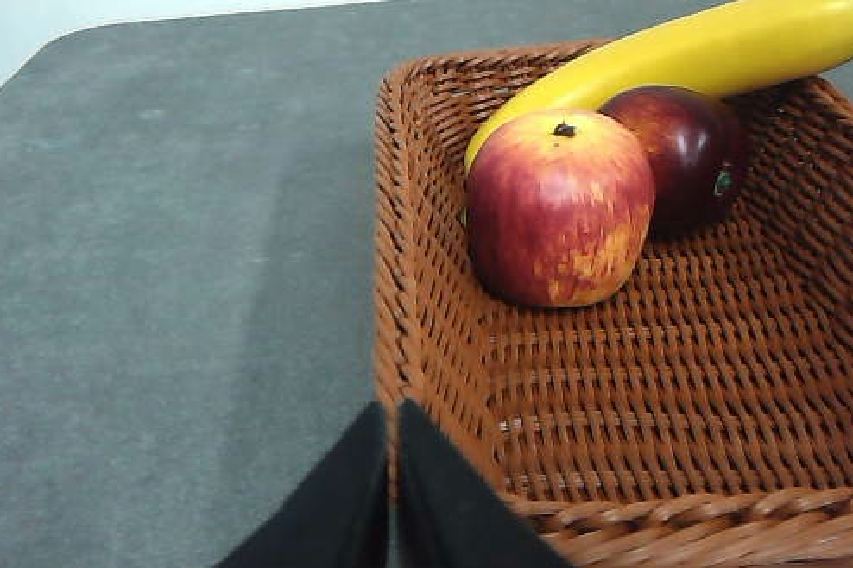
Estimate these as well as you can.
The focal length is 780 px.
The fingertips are 0.12 meters off the table.
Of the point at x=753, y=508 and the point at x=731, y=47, the point at x=753, y=508 is lower.
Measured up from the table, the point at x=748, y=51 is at 0.08 meters.
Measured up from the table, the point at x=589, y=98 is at 0.06 meters.
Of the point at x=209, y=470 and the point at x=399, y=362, the point at x=209, y=470 is lower.
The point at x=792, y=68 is 0.07 meters above the table.
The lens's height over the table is 0.21 meters.
